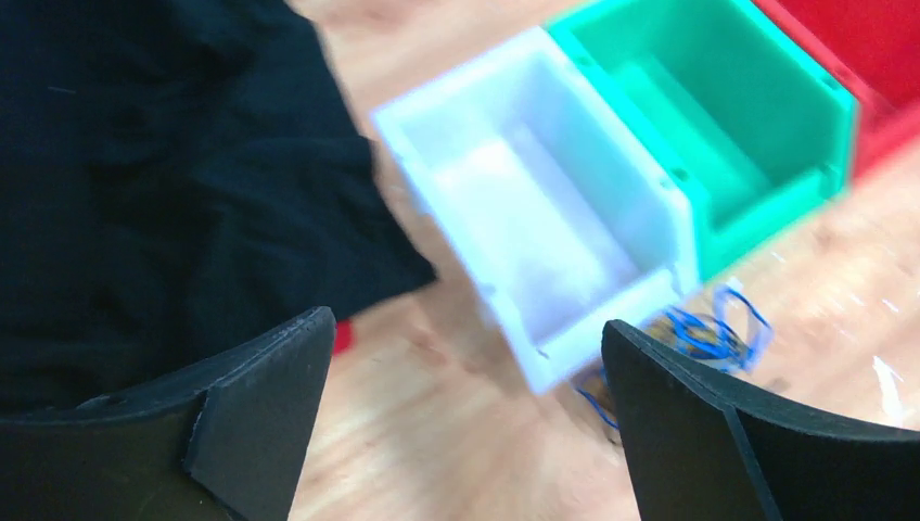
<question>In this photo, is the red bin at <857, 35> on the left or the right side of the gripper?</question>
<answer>Right</answer>
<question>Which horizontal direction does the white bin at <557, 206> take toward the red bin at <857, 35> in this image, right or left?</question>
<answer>Right</answer>
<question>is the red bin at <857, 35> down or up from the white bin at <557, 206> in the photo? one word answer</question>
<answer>Up</answer>
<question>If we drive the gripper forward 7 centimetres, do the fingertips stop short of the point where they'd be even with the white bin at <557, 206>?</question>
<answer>Yep</answer>
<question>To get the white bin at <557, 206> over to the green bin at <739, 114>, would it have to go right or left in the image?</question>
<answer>Right</answer>
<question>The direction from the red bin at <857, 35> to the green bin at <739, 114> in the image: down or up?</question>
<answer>Down</answer>
